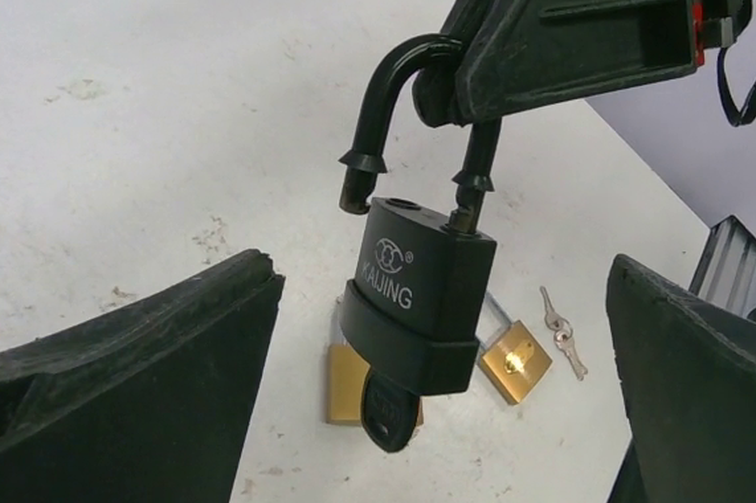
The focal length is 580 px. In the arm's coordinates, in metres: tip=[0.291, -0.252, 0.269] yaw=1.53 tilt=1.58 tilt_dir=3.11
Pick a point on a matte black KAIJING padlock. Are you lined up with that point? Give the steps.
Matte black KAIJING padlock: at (425, 257)
Going straight down, the gripper lands at: (436, 263)
Gap right in the picture ≈ -0.002 m
Gap up in the picture ≈ 0.003 m
Picture right, in the arm's axes = (cos(yaw), sin(yaw)) = (cos(1.53), sin(1.53)) = (0.041, 0.999)
Picture up, in the arm's axes = (-sin(yaw), cos(yaw)) = (-0.999, 0.041)
Move = gap right × picture right + gap up × picture up = -0.002 × (0.041, 0.999) + 0.003 × (-0.999, 0.041) = (-0.003, -0.002) m
Target = tip + move = (0.291, -0.252) + (-0.003, -0.002) = (0.288, -0.254) m
Length of the move = √((-0.003)² + (-0.002)²) = 0.004 m
Lined up (within 0.02 m)? 0.004 < 0.02, so yes
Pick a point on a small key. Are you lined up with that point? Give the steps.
Small key: at (563, 336)
Going straight down, the gripper lands at: (436, 263)
Gap right in the picture ≈ 0.265 m
Gap up in the picture ≈ 0.152 m (measured parallel to the ground, though from here the point appears below the landing spot)
Picture right, in the arm's axes = (cos(yaw), sin(yaw)) = (cos(1.53), sin(1.53)) = (0.041, 0.999)
Picture up, in the arm's axes = (-sin(yaw), cos(yaw)) = (-0.999, 0.041)
Move = gap right × picture right + gap up × picture up = 0.265 × (0.041, 0.999) + 0.152 × (-0.999, 0.041) = (-0.141, 0.271) m
Target = tip + move = (0.291, -0.252) + (-0.141, 0.271) = (0.150, 0.019) m
Length of the move = √((-0.141)² + 0.271²) = 0.305 m
Lined up (within 0.02 m)? 0.305 ≥ 0.02, so no
